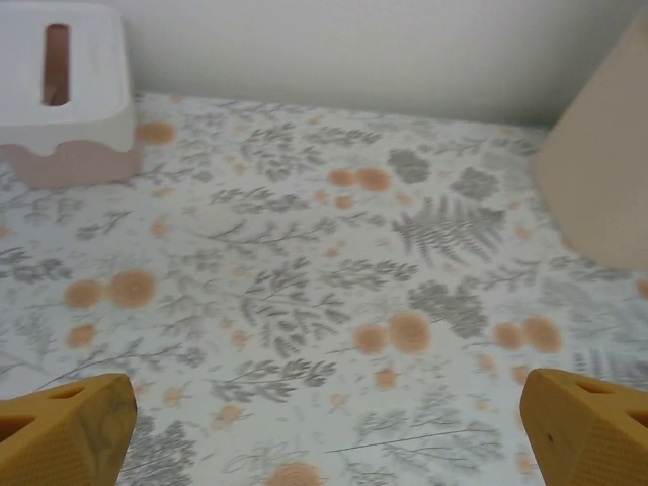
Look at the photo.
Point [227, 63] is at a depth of 53.4 cm.
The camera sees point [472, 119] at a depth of 65.2 cm.
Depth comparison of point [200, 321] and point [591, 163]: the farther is point [591, 163].
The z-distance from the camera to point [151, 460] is 29.2 cm.
